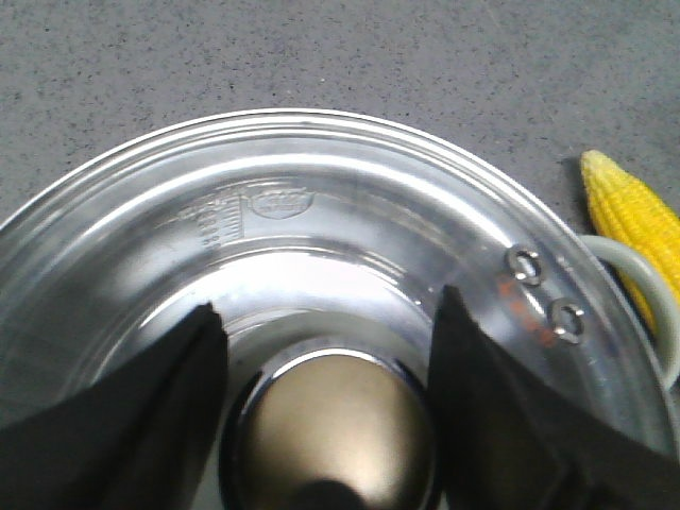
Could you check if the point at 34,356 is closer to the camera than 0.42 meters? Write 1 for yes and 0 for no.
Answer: 1
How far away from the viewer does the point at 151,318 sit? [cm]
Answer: Roughly 21.6 centimeters.
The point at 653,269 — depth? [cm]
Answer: It's about 21.4 centimeters away.
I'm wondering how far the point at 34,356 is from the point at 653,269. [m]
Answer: About 0.235 meters apart.
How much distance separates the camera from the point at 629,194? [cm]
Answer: It's about 33.5 centimeters away.
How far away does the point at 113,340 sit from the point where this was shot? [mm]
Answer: Estimated at 205 millimeters.
